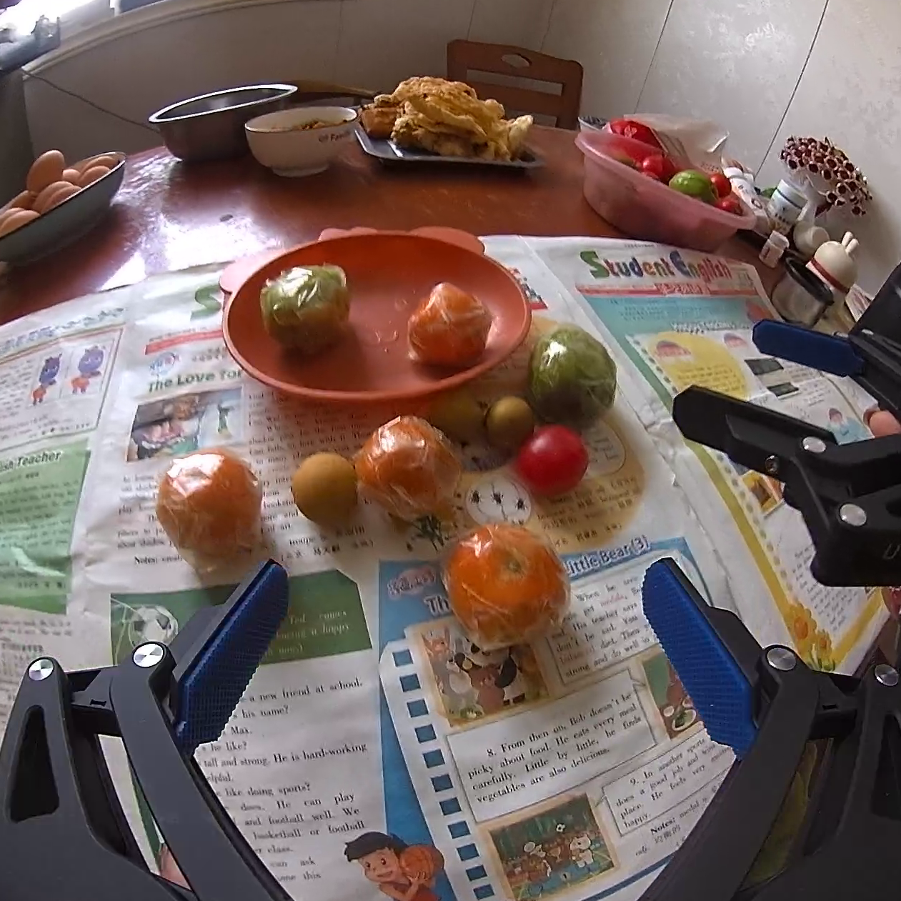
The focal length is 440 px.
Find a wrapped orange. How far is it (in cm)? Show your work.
Location: (448, 324)
Endpoints: (434, 369), (463, 290)
Apparent span = √((463 − 434)² + (369 − 290)²) = 84 px
Actual span ≈ 4.0 cm
Depth = focal length × actual span / apparent span = 440 × 4.0 / 84 = 21.0 cm
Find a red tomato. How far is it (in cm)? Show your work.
Location: (551, 461)
Endpoints: (526, 488), (579, 434)
Apparent span = √((579 − 526)² + (488 − 434)²) = 76 px
Actual span ≈ 3.2 cm
Depth = focal length × actual span / apparent span = 440 × 3.2 / 76 = 18.5 cm
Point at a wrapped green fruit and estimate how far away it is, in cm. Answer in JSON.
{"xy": [569, 374], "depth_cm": 18.8}
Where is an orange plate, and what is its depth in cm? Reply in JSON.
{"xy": [384, 377], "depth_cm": 21.0}
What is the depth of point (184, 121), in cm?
30.0
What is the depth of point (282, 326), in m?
0.183
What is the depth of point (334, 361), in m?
0.211
